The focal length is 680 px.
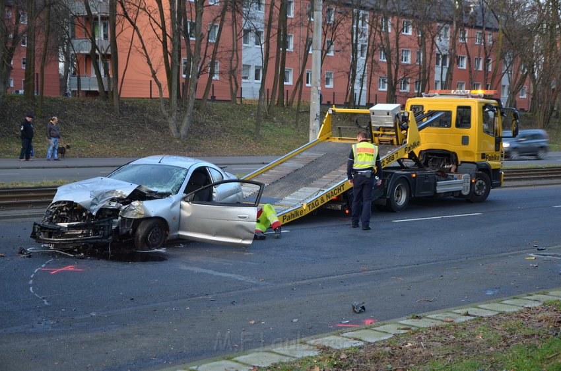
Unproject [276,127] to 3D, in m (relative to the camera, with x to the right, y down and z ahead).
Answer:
(-0.27, -3.66, 42.72)

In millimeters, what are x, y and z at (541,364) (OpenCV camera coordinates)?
(1841, 1259, 4805)

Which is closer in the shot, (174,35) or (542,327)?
(542,327)

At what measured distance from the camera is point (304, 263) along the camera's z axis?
1010 cm

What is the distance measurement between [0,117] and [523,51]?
40.5 meters

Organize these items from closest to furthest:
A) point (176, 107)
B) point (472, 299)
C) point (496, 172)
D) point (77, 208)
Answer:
point (472, 299) < point (77, 208) < point (496, 172) < point (176, 107)

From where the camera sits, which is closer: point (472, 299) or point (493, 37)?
point (472, 299)

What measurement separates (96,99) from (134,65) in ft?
69.5

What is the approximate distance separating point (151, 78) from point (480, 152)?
41.6 metres

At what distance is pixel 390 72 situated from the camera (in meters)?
49.9

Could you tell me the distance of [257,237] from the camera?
12008mm

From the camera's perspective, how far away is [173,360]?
225 inches

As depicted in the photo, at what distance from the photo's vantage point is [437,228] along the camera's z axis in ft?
45.5

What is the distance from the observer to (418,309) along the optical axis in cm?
752

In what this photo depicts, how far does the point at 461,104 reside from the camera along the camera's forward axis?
692 inches

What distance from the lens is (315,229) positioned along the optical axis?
43.7 feet

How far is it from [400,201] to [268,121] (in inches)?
1118

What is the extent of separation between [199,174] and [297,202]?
254 cm

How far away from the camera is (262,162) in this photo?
30.0 metres

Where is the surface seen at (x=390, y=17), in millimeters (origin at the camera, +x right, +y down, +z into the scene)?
(8651, -13223, 53625)

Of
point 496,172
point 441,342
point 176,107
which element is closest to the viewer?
point 441,342

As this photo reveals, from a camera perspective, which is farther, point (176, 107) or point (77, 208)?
point (176, 107)

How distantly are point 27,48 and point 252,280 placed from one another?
1079 inches
